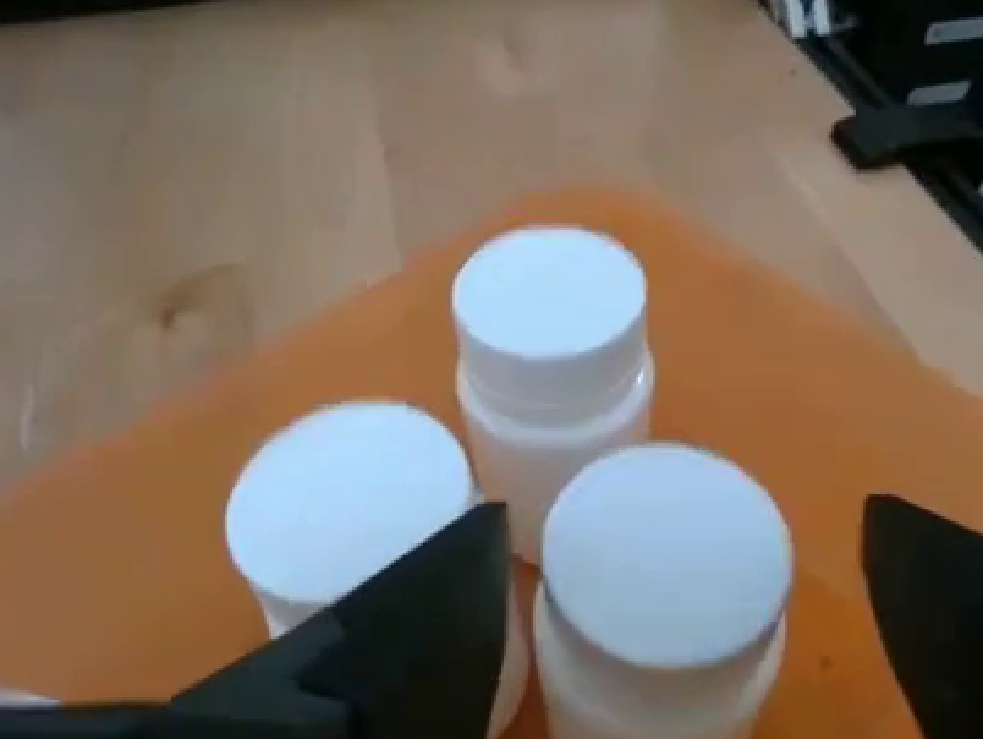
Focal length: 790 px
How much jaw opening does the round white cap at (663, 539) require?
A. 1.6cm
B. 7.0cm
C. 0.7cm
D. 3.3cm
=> D.
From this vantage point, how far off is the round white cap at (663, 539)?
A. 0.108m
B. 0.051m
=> A.
